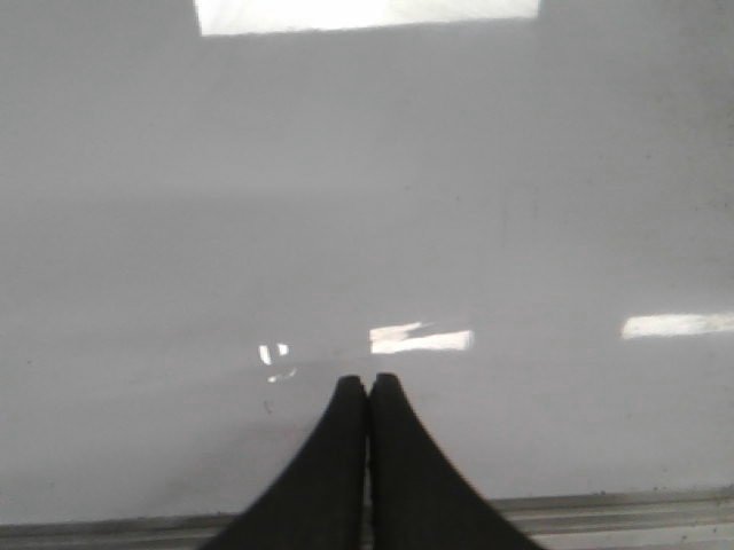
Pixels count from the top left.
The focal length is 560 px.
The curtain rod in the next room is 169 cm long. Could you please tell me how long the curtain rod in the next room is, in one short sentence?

The curtain rod is 169 cm long.

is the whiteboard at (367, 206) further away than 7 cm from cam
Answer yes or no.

yes

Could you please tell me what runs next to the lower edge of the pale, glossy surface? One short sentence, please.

A metal strip runs next to the lower edge of the pale surface.

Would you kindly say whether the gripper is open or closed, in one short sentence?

The gripper is closed.

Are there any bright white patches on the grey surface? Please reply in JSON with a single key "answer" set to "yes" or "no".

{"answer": "yes"}

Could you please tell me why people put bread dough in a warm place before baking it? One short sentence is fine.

Warmth helps the yeast work faster so the dough rises.

